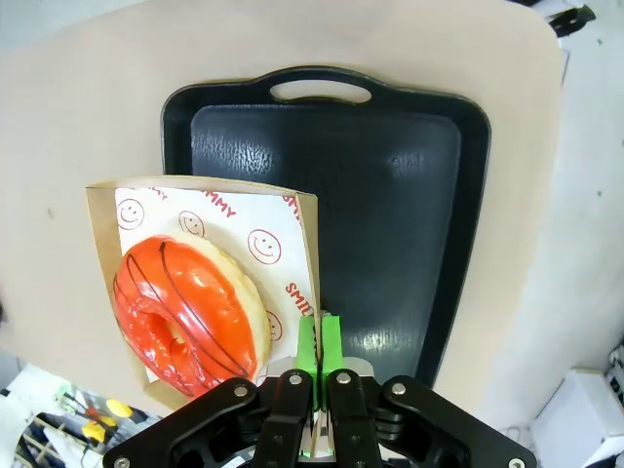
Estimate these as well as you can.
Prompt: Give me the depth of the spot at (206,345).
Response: Close to 14.1 centimeters.

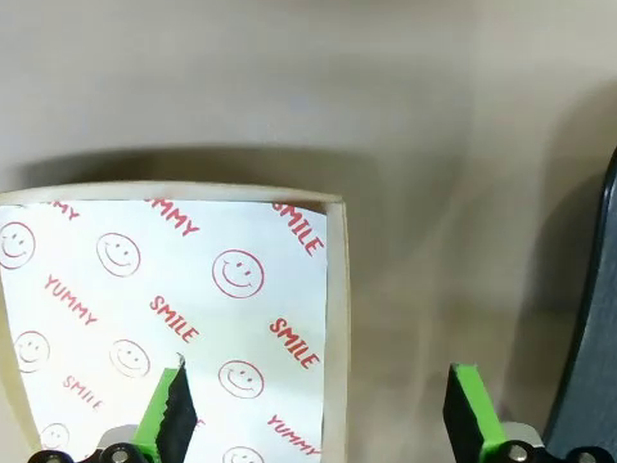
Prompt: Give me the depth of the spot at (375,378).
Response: Close to 15.9 centimeters.

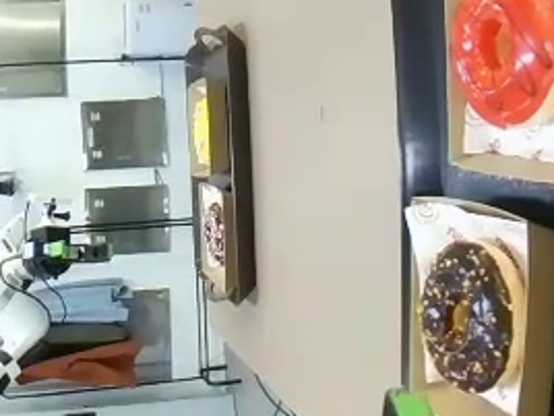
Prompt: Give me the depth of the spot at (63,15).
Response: Close to 435.7 centimeters.

